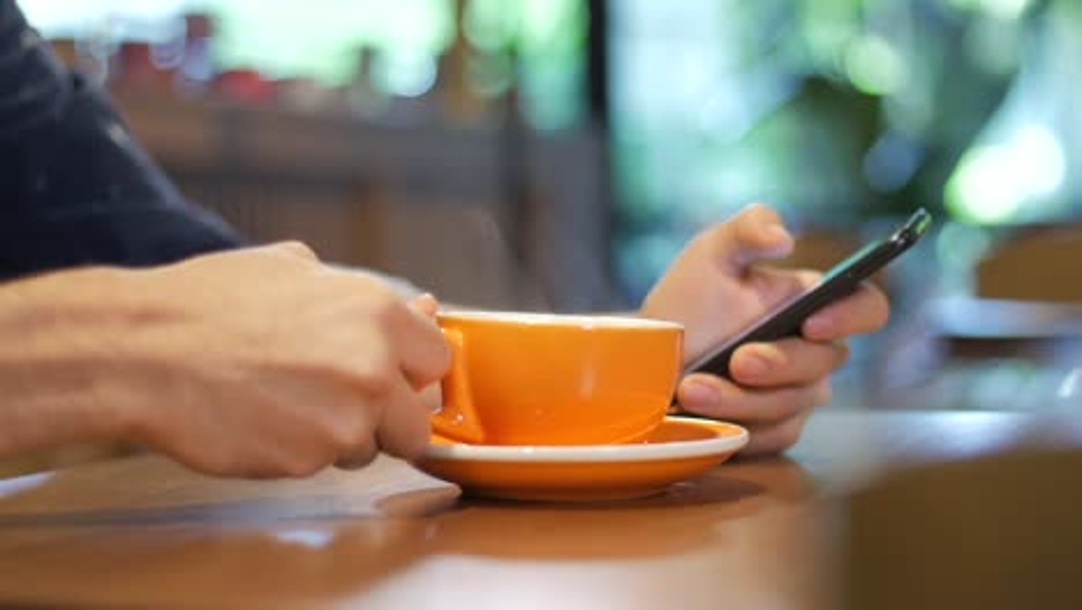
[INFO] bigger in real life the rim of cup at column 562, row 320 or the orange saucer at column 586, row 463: the orange saucer
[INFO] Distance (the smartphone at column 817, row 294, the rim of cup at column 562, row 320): 18.8 cm
